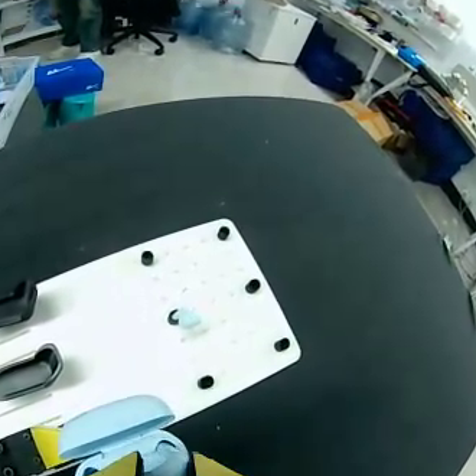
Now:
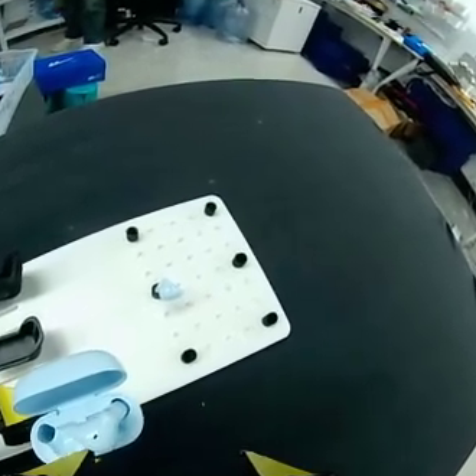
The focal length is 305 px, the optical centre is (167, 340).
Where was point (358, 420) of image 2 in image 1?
[362, 437]
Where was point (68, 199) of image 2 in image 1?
[79, 219]
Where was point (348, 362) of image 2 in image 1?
[353, 383]
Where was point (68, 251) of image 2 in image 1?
[81, 274]
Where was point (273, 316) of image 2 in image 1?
[285, 342]
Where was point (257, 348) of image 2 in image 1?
[270, 372]
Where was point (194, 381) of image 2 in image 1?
[210, 406]
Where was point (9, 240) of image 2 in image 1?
[16, 258]
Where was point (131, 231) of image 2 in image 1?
[147, 255]
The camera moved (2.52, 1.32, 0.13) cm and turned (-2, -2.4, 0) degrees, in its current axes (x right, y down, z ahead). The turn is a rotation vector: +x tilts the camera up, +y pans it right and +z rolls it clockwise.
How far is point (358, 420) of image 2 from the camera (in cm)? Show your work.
In image 1: (362, 437)
Lens distortion: too large to triangulate
Depth by eye ≈ 26.2 cm
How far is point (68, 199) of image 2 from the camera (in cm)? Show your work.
In image 1: (79, 219)
Lens distortion: too large to triangulate
Depth by eye ≈ 28.3 cm
